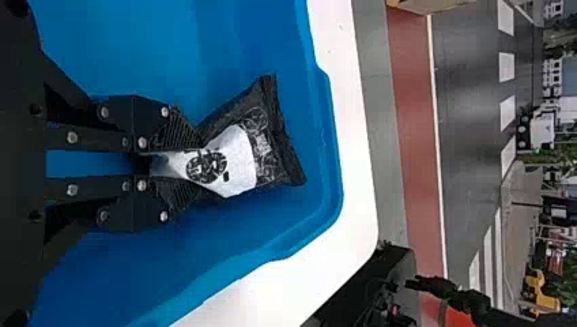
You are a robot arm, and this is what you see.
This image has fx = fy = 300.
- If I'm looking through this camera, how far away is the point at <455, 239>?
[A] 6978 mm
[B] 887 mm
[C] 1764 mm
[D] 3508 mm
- D
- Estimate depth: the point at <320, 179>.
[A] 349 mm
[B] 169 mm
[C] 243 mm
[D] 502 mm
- C
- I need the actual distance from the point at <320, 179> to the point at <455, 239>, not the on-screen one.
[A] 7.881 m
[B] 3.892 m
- B
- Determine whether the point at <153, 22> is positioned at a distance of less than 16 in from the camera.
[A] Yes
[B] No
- A
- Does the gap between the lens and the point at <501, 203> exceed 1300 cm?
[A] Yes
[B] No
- B
